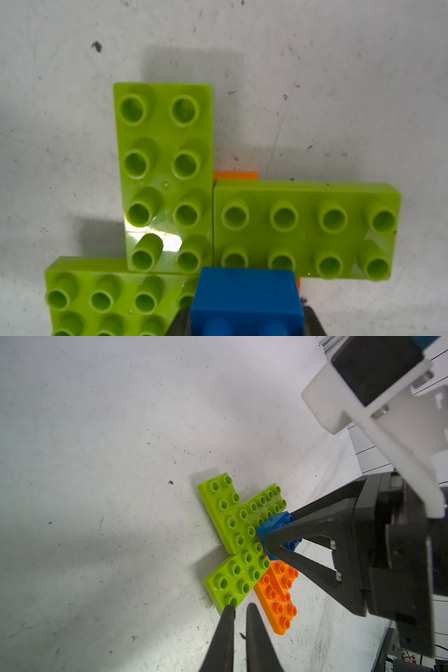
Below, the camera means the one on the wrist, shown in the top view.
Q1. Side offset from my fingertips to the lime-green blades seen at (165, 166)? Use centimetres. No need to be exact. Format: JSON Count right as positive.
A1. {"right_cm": -3}

